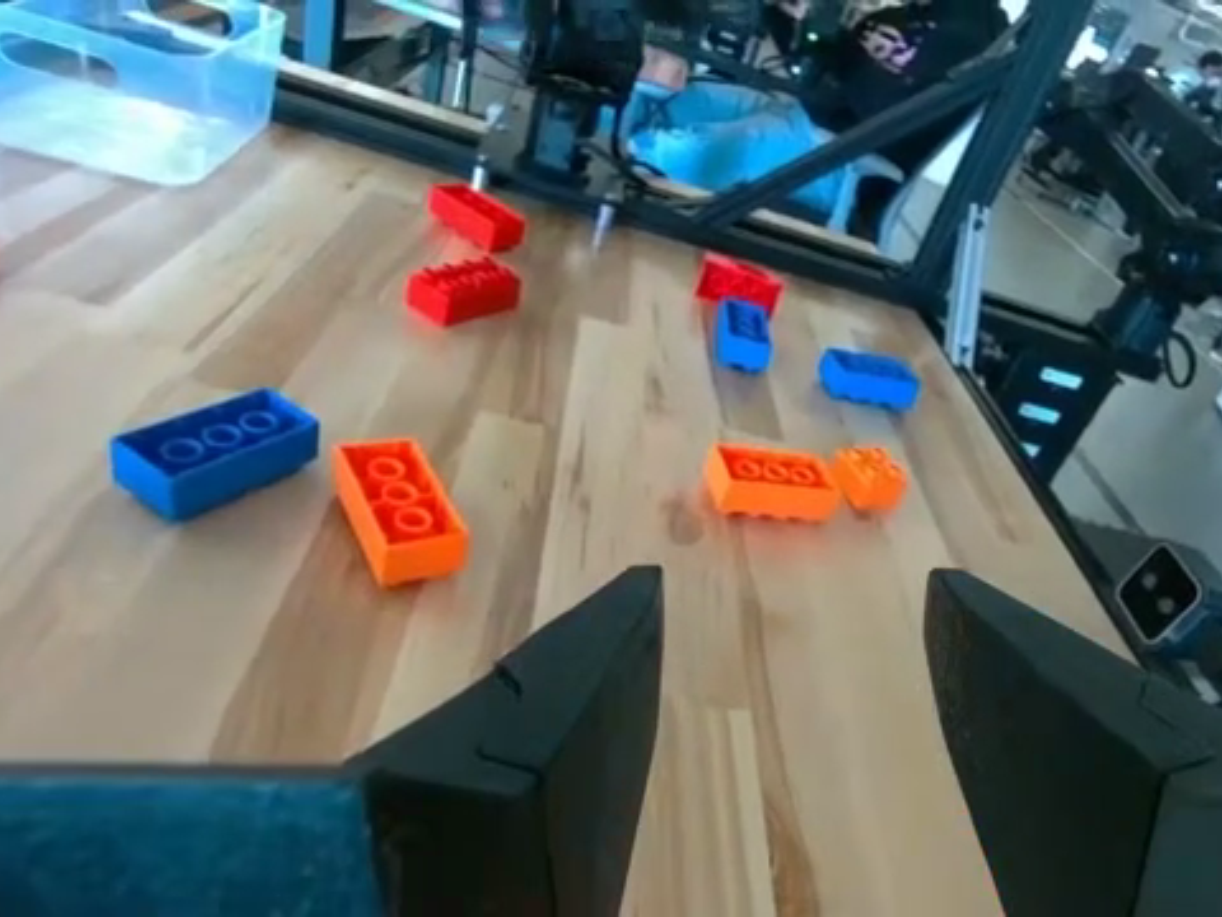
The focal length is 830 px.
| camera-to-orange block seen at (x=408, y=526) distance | 0.320 m |
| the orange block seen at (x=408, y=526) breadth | 0.037 m |
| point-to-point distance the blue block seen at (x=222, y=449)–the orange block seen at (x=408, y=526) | 0.075 m |
